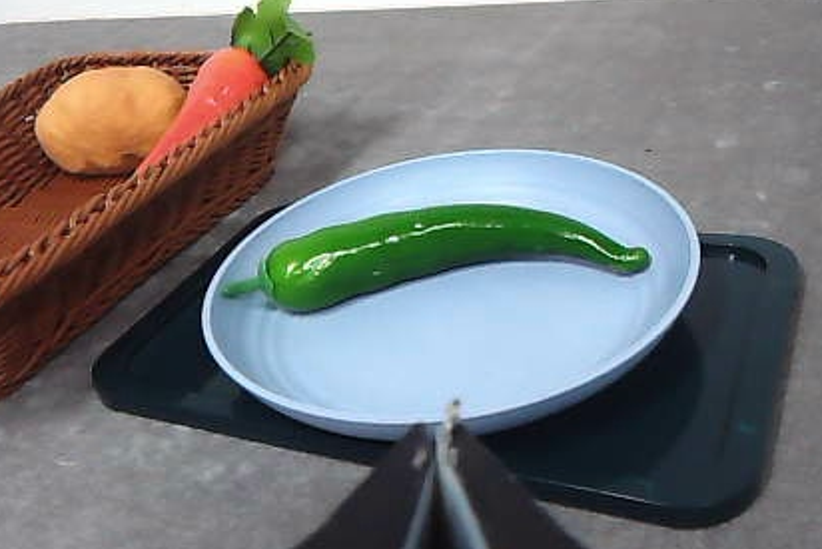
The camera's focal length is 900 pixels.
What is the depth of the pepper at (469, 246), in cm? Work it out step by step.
Physical span: about 14.7 cm
Opposite edges: (258, 272), (601, 231)
Span in the image = sqrt((601 - 258)^2 + (272 - 231)^2) = 345 px
Distance from the camera = focal length * physical span / span in the image = 900 * 14.7 / 345 = 38.3 cm
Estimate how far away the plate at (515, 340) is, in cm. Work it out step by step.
Physical span: about 19.1 cm
Opposite edges: (201, 314), (696, 274)
Span in the image = sqrt((696 - 201)^2 + (314 - 274)^2) = 497 px
Distance from the camera = focal length * physical span / span in the image = 900 * 19.1 / 497 = 34.6 cm
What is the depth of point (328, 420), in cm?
29.2
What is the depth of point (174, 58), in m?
0.54
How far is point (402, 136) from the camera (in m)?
0.56
